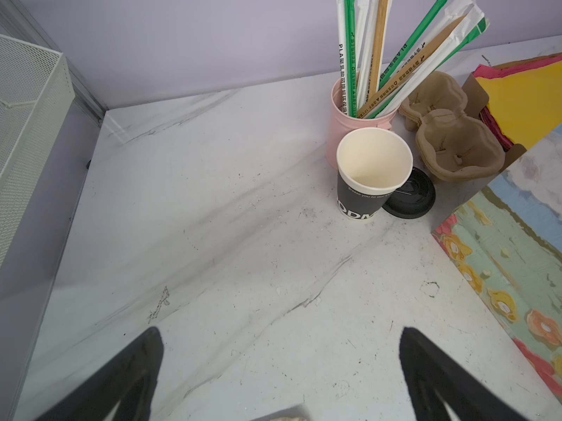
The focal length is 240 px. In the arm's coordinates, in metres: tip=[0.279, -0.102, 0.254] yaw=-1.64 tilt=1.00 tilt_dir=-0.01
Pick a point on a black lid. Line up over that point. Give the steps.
Black lid: at (410, 202)
Going straight down, the gripper lands at: (299, 353)
Error right in the image ≈ 0.175 m
Error up in the image ≈ 0.182 m
Image right, in the arm's axes = (cos(yaw), sin(yaw)) = (cos(-1.64), sin(-1.64)) = (-0.069, -0.998)
Image up, in the arm's axes = (-sin(yaw), cos(yaw)) = (0.998, -0.069)
Move = error right × image right + error up × image up = 0.175 × (-0.069, -0.998) + 0.182 × (0.998, -0.069) = (0.170, -0.187) m
New position = tip + move = (0.279, -0.102) + (0.170, -0.187) = (0.449, -0.289) m
Length of the move = √(0.170² + (-0.187)²) = 0.253 m
Lined up to begin with (within 0.02 m)? 0.253 ≥ 0.02, so no
